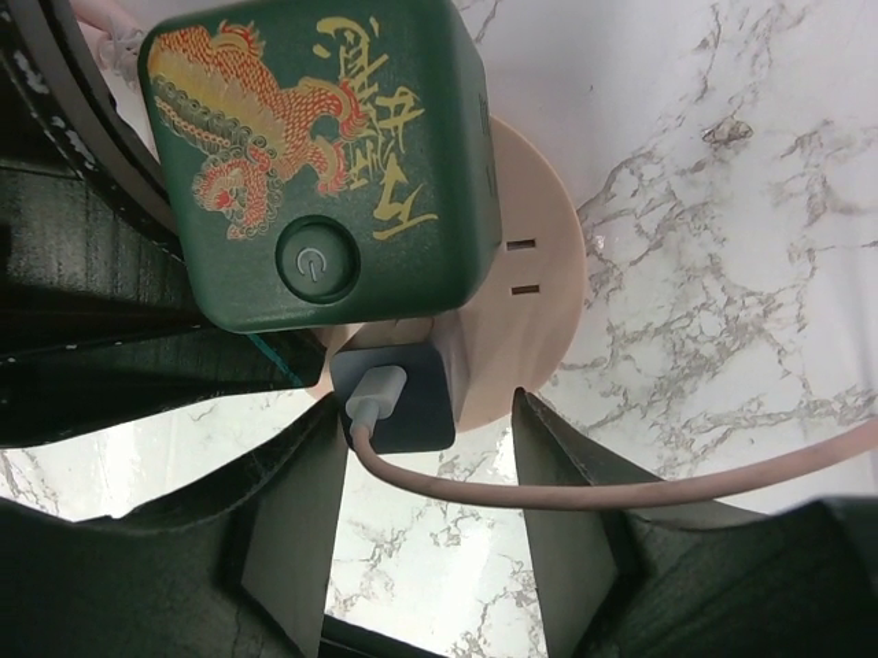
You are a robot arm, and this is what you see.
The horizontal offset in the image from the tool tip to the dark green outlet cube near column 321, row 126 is 1.7 cm left.
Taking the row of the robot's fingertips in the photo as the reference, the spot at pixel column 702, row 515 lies below it.
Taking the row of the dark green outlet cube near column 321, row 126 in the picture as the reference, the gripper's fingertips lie below it.
